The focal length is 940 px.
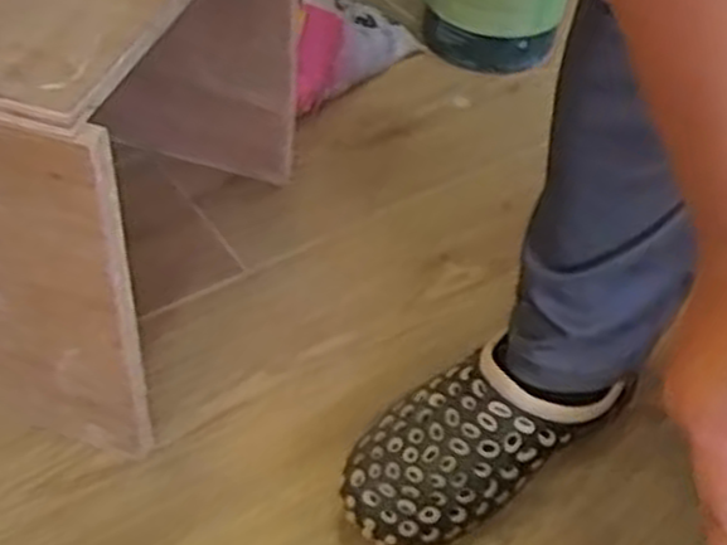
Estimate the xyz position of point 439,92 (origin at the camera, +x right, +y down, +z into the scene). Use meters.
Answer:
(0.085, -0.204, 1.051)

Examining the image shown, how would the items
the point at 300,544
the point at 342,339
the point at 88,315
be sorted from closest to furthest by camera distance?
the point at 88,315 < the point at 300,544 < the point at 342,339

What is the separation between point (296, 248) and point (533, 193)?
0.813 ft

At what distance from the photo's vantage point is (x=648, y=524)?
722mm

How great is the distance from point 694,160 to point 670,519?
43.2 cm

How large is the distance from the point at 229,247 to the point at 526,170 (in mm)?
319

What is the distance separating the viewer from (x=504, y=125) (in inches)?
40.36

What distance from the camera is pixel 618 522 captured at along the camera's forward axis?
72.1 centimetres

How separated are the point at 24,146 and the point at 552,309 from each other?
14.50 inches

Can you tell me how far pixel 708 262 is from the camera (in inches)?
15.53

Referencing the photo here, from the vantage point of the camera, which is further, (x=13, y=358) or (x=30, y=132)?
(x=13, y=358)

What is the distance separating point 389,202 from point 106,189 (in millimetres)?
438

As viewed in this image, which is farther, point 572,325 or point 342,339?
point 342,339

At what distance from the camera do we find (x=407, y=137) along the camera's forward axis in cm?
100.0

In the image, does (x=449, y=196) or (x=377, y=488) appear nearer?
(x=377, y=488)

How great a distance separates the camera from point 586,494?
740 mm

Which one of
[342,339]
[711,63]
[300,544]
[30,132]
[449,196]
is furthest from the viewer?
[449,196]

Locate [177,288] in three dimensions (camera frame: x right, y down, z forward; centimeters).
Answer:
(-16.7, 1.4, 83.2)

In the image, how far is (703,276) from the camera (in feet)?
1.324

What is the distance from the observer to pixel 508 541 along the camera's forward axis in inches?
27.46

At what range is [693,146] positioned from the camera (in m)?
0.369

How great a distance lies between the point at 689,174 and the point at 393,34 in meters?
0.756

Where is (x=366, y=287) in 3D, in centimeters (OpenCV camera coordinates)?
(0.2, 1.3, 85.8)
